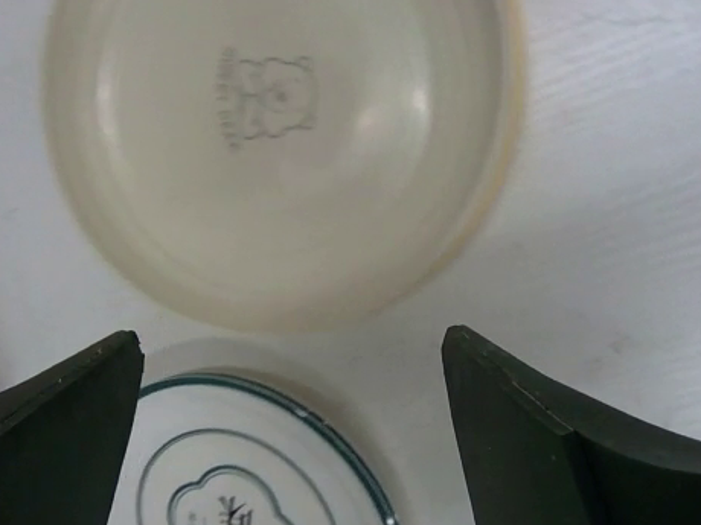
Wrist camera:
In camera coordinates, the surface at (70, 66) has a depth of 28 cm.
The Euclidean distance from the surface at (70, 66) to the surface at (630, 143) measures 25 cm.
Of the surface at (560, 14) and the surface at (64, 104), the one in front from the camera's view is the surface at (560, 14).
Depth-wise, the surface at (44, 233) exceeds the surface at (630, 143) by 9 cm.
